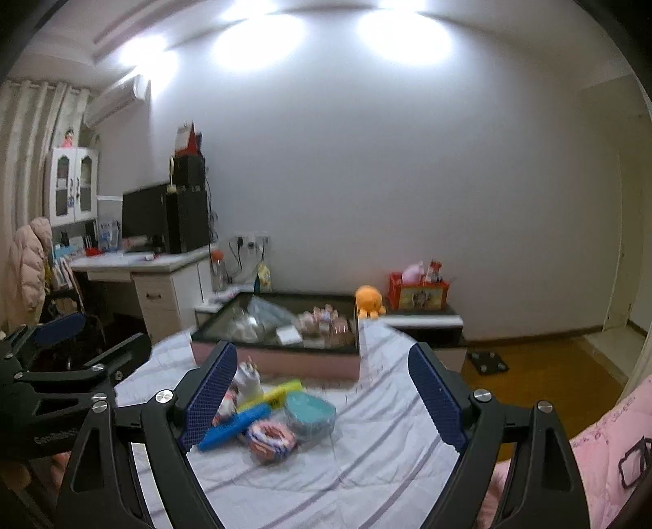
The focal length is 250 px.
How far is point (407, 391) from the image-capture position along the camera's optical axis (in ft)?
1.052

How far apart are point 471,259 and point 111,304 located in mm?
3171

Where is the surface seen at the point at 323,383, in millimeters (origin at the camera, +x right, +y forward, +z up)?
(4, 351, -156)

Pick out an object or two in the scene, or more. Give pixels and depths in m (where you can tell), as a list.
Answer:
- white plug (249, 379): 0.291 m
- low cabinet (424, 322): 1.182 m
- red-and-white ring toy (271, 438)
- teal round tin (310, 413): 0.254 m
- orange plush (369, 301): 1.251 m
- red box (418, 291): 1.293 m

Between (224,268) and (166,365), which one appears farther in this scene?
(224,268)

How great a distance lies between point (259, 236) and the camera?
1512mm

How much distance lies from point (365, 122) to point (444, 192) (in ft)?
2.089

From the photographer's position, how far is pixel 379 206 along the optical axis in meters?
1.400

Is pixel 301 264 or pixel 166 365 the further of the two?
pixel 301 264

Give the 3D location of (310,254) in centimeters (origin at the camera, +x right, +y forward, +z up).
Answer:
(-6.3, 151.7, 15.0)

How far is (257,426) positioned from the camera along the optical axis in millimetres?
242

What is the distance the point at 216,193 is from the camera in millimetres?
1468

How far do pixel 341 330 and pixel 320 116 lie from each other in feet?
4.462

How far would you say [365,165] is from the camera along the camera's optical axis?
4.397 feet

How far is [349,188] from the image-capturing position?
54.68 inches

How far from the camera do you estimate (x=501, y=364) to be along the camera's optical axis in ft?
4.274

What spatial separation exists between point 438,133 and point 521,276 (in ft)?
3.806

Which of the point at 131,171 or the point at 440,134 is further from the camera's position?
the point at 131,171
